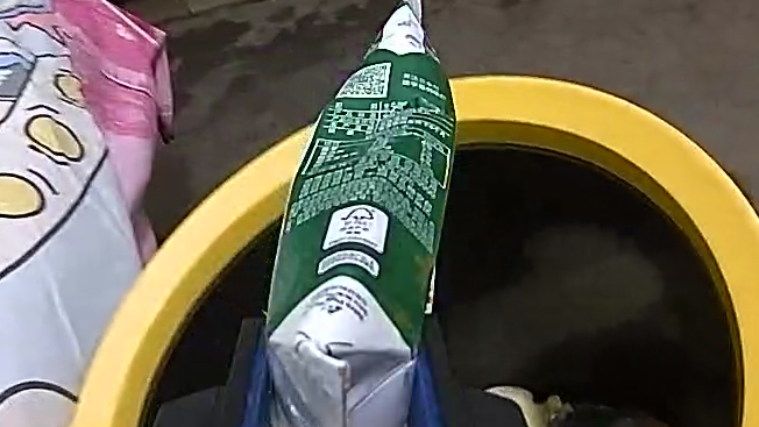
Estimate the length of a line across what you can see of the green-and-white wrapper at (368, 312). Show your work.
True size ≈ 2.5 cm
Endpoints: (270, 297), (423, 321)
Apparent size = √((423 − 270)² + (321 − 297)²) = 155 px
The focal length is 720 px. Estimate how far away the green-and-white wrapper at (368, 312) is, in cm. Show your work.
Depth = focal length × true size ÷ apparent size = 720 × 2.5 ÷ 155 = 11.6 cm
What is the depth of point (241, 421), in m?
0.091
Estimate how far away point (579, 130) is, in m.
0.254
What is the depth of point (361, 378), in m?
0.101
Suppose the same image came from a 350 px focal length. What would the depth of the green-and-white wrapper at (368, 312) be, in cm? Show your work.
Depth = focal length × true size ÷ apparent size = 350 × 2.5 ÷ 155 = 5.6 cm
